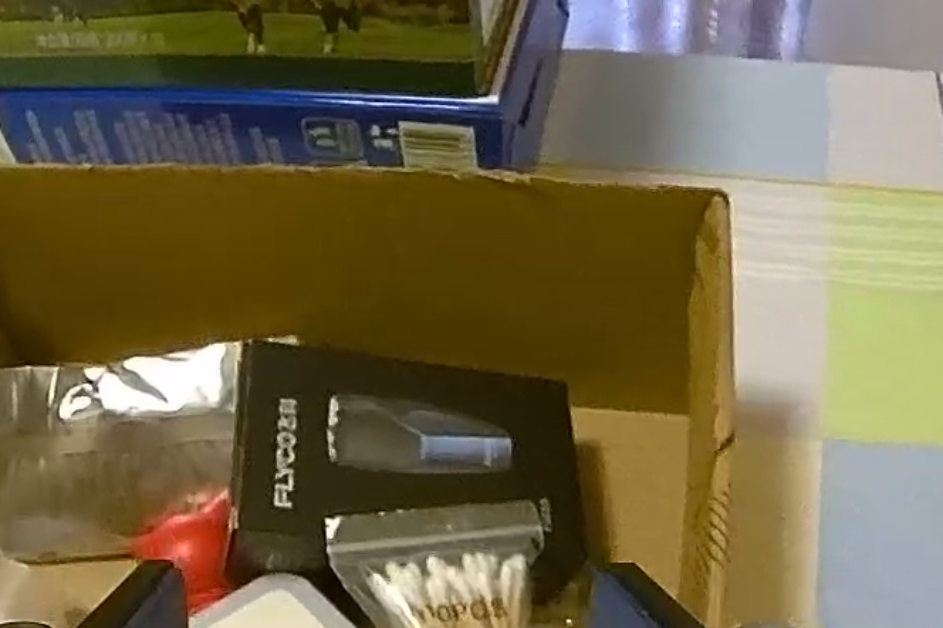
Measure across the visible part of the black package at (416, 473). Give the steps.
Actual size: about 12.5 cm
Edge pixels: (237, 461), (578, 484)
Size in the image = sqrt((578 - 237)^2 + (484 - 461)^2) = 342 px
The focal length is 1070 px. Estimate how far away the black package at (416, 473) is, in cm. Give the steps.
Depth = focal length * actual size / size in the image = 1070 * 12.5 / 342 = 39.1 cm
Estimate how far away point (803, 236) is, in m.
0.52
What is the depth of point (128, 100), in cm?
51.8
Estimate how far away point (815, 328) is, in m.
0.47
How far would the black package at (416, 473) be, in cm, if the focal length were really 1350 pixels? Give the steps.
Depth = focal length * actual size / size in the image = 1350 * 12.5 / 342 = 49.3 cm
